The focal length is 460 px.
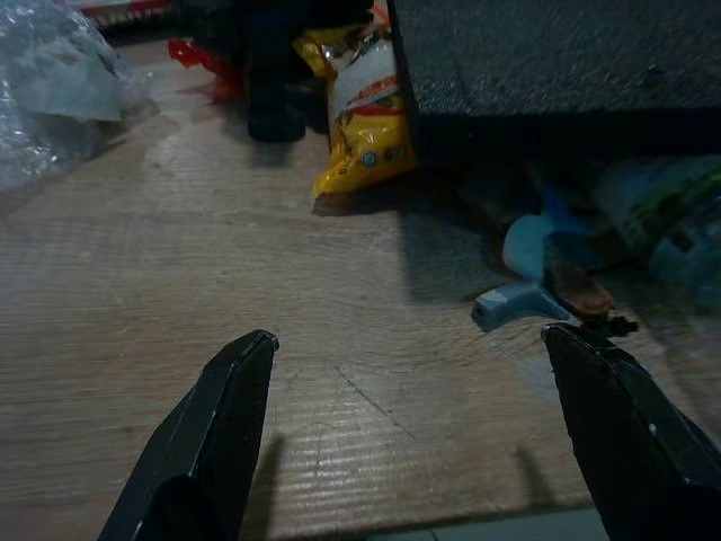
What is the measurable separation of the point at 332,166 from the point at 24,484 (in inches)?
6.20

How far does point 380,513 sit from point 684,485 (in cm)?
7.6

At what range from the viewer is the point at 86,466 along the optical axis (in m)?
0.124

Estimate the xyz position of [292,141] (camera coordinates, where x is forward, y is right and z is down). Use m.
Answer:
(0.238, -0.038, -0.070)

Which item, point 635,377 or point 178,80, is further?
point 178,80

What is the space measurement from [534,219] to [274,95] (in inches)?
5.60

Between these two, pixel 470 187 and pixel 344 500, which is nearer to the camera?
pixel 344 500

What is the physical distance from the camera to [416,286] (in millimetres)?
173

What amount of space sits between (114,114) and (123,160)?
0.027 meters

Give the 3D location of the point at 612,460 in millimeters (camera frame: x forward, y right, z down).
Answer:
(79, 42, 32)

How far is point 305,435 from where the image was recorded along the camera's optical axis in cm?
13.3

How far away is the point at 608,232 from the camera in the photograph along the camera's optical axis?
0.184 metres

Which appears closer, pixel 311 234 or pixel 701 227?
pixel 701 227

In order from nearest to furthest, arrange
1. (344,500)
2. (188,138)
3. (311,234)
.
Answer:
(344,500), (311,234), (188,138)

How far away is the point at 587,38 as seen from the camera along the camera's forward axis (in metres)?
0.163

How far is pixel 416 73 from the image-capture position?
0.156 meters

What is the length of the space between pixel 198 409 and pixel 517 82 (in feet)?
0.451

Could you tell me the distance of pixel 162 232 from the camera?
0.617ft

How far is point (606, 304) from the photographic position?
167 millimetres

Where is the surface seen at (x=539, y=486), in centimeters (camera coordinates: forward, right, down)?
(12.7, 4.8, 5.8)

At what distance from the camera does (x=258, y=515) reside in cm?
12.0

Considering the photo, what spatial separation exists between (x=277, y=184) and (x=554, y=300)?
5.09 inches

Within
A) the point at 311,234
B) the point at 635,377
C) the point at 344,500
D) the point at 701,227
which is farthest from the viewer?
the point at 311,234
